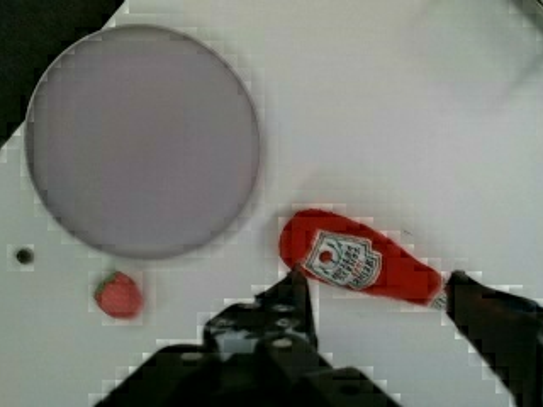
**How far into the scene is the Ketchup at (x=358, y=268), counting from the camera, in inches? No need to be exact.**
20 inches

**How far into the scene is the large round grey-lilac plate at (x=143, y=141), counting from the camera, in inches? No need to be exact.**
20 inches

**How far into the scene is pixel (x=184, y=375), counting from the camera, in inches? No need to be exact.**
4 inches

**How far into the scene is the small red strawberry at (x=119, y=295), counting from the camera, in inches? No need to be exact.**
21 inches

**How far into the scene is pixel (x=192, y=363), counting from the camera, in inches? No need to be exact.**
4 inches

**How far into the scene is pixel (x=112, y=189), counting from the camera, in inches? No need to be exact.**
20 inches

